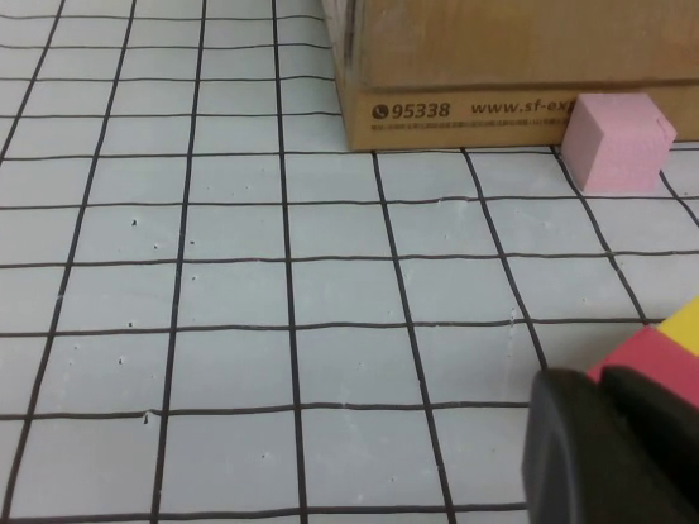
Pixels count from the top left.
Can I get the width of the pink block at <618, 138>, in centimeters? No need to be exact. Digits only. 5
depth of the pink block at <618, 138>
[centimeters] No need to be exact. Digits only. 38
